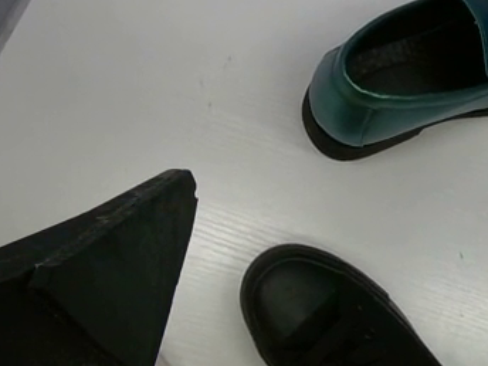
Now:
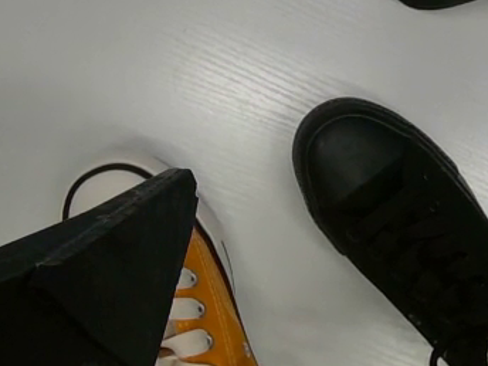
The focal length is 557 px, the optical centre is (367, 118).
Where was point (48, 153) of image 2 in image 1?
hidden
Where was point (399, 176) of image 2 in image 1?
[335, 309]
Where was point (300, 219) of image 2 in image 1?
[251, 362]
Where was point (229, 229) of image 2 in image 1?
out of view
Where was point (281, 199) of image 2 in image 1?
[233, 345]
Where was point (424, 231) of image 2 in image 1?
[362, 358]
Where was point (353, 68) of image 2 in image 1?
[290, 217]
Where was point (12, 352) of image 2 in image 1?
on the gripper
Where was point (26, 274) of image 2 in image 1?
on the gripper
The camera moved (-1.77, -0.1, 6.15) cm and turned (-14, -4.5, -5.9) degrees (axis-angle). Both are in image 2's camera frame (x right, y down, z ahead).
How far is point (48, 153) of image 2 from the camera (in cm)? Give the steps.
Match in image 1: hidden, so can't triangulate
Depth: about 34.1 cm
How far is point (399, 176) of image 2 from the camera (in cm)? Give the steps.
Match in image 1: (335, 309)
Lens distortion: small
Without the rotation = (335, 309) rotated by (14, 4.5, 5.9) degrees = (368, 164)
Parallax in x = 368 - 399 = -31 px
Pixels from centre = 368 - 367 = 1 px
Depth = (focal length * move right - pixels from centre * move ahead) / parallax = (557 * (-1.77) - 1 * 6.15) / (-31) = (-985.89 - 6.15) / (-31) = -992.04 / (-31) = 32.0 cm
